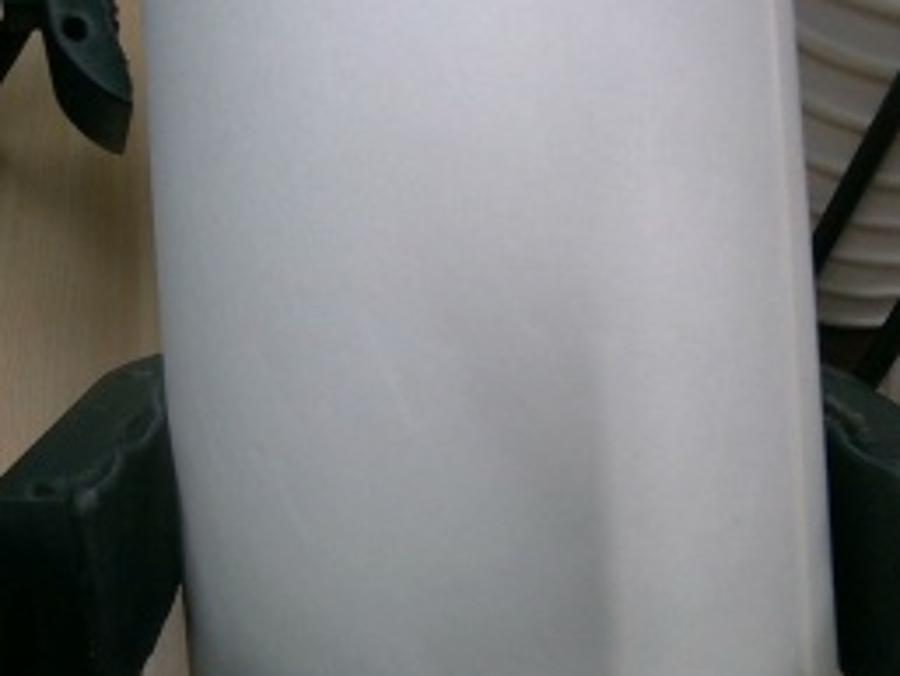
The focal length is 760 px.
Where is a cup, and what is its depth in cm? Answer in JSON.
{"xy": [488, 359], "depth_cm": 6.2}
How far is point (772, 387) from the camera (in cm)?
6.8
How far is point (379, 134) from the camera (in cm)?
6.2
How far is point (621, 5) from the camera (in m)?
0.062
